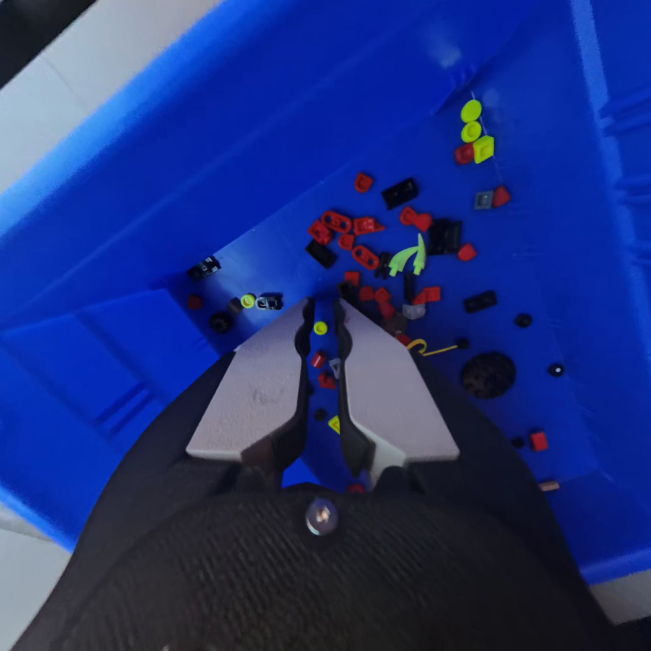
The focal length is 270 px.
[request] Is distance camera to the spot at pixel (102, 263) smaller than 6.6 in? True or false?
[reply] true
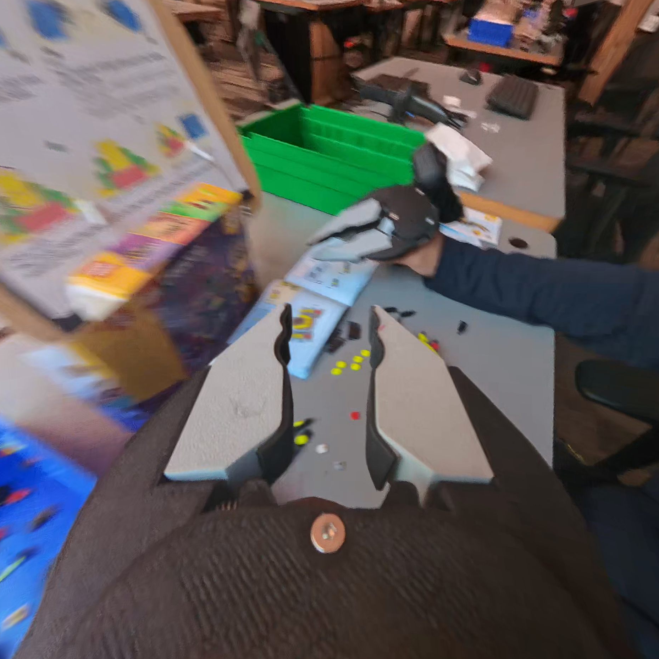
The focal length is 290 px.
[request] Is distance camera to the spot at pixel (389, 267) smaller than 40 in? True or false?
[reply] true
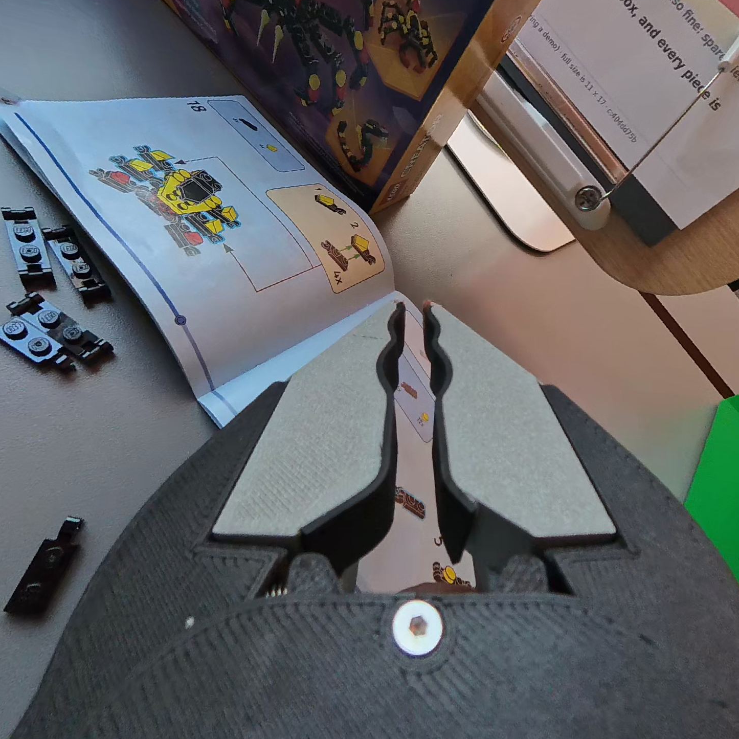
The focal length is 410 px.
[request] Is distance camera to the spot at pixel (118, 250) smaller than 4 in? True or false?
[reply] false
